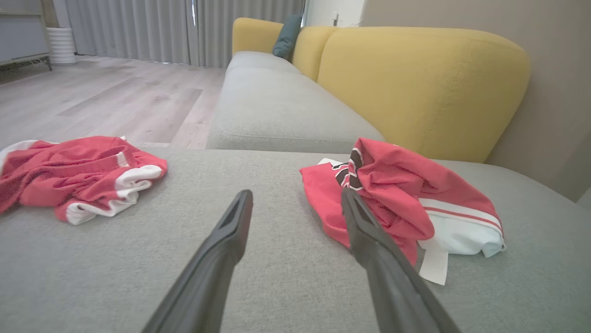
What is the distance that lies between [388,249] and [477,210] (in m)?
0.28

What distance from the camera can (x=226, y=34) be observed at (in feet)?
10.25

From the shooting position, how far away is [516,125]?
67.4 cm

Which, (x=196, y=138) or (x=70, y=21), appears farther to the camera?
(x=70, y=21)

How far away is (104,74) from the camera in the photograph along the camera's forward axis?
2173 mm

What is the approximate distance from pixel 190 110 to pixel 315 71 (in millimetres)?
947

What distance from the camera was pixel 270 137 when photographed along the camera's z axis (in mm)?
611

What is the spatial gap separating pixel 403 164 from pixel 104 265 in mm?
304

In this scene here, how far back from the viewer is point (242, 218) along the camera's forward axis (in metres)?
0.09

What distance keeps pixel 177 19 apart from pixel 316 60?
98.61 inches

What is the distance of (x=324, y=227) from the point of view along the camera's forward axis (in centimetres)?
25.8

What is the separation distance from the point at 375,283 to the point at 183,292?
0.185ft

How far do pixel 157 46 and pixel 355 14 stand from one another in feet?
9.02

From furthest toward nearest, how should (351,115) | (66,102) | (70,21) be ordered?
(70,21)
(66,102)
(351,115)

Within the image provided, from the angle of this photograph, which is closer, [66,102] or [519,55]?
[519,55]

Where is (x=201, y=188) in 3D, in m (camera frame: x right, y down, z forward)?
(-0.129, 0.016, 0.309)

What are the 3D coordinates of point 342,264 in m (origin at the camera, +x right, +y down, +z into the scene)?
(0.049, 0.092, 0.235)

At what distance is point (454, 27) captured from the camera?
2.947 feet

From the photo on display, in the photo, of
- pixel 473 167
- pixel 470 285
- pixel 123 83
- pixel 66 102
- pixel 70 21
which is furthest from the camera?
pixel 70 21

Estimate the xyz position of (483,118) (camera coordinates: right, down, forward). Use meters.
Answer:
(0.540, -0.167, 0.630)

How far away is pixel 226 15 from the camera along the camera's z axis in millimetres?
3002

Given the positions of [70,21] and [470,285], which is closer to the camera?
[470,285]

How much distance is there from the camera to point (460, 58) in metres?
0.57
